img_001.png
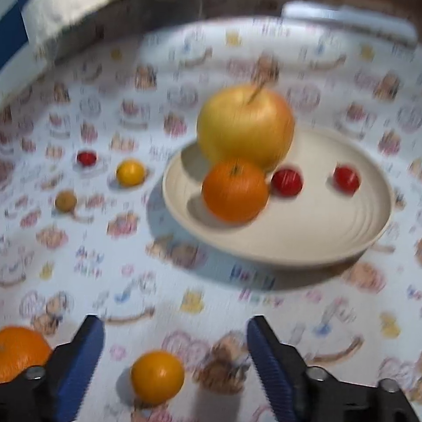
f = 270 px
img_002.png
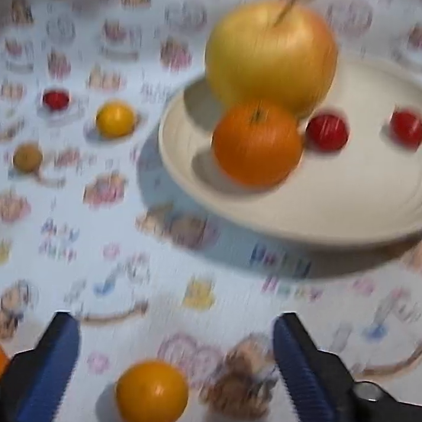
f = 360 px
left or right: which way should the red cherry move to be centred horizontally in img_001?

left

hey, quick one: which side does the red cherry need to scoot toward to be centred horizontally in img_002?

left

